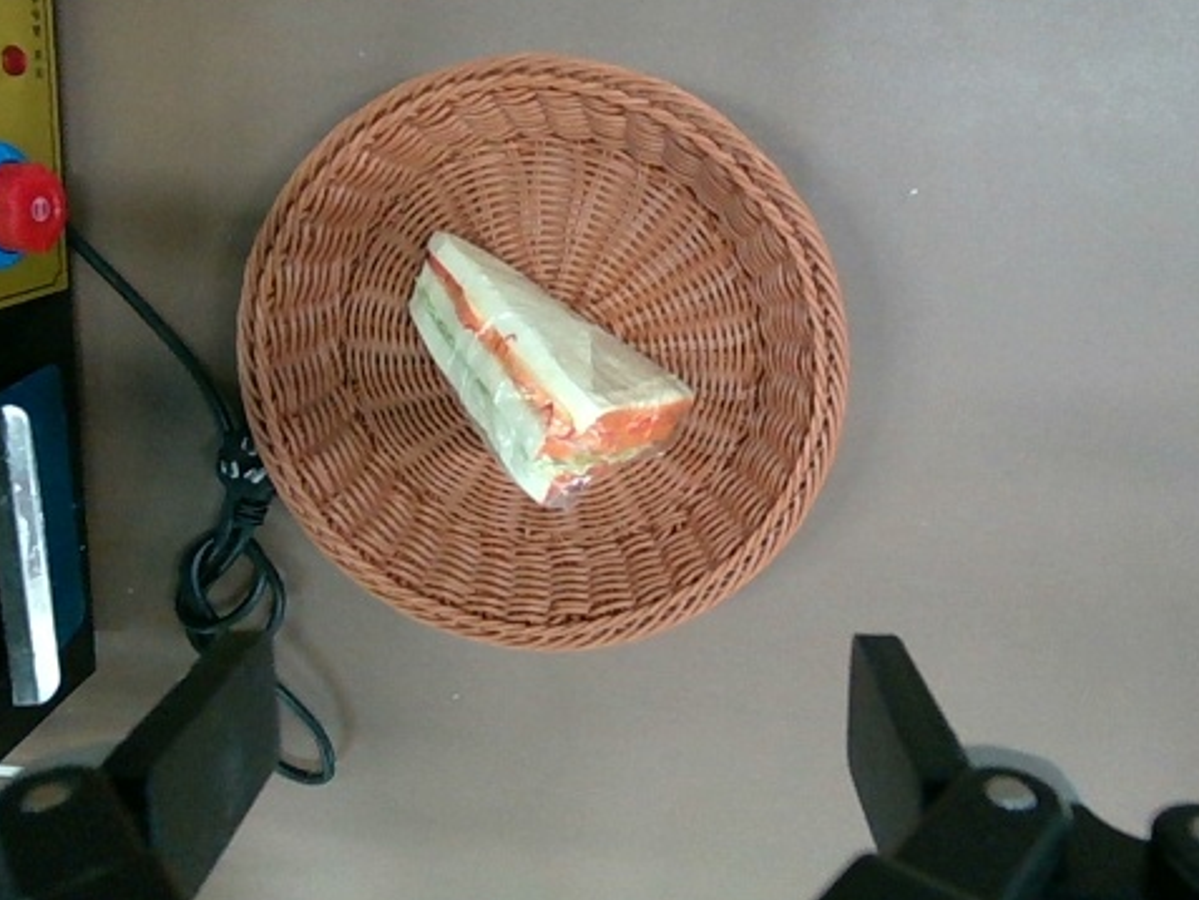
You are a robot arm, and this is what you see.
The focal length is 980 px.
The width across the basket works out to 289 millimetres.
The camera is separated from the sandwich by 409 millimetres.
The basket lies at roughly 474 millimetres from the camera.
